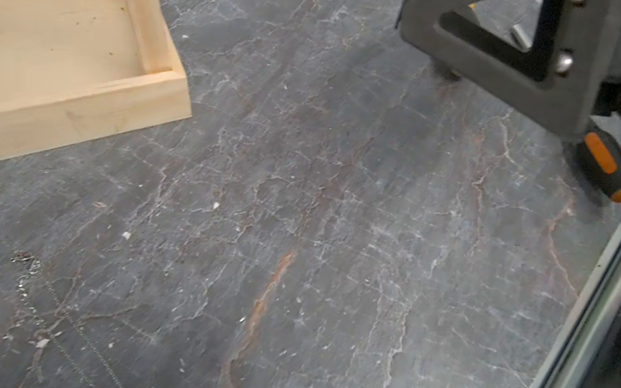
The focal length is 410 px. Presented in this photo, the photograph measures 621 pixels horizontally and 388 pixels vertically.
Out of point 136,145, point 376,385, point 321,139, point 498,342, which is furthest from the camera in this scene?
point 321,139

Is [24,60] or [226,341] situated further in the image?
[24,60]

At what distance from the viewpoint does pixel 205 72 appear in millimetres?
326

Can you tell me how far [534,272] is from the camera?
28.5cm

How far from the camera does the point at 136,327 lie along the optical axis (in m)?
0.233

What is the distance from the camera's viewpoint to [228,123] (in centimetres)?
30.7

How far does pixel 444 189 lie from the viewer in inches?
12.13

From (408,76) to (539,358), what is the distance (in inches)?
9.20

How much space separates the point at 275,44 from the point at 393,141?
0.406 ft

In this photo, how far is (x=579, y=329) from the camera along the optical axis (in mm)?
270

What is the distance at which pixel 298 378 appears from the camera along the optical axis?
0.231 meters

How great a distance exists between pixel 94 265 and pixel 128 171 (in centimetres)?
6.1

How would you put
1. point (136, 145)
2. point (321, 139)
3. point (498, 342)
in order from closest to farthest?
point (498, 342), point (136, 145), point (321, 139)

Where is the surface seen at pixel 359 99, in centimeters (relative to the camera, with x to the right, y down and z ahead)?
(4.2, -7.2, 33.9)

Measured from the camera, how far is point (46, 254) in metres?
0.246

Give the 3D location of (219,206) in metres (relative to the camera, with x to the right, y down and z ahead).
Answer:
(-0.057, 0.008, 0.275)

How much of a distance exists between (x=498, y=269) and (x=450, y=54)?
17.7 cm

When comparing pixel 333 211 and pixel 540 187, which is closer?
pixel 333 211

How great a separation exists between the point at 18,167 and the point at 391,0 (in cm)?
33.1

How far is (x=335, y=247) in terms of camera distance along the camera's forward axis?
0.892ft

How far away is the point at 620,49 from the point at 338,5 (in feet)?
0.973

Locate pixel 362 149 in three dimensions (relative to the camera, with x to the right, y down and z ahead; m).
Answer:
(0.041, -0.031, 0.314)

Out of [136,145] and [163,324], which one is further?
[136,145]
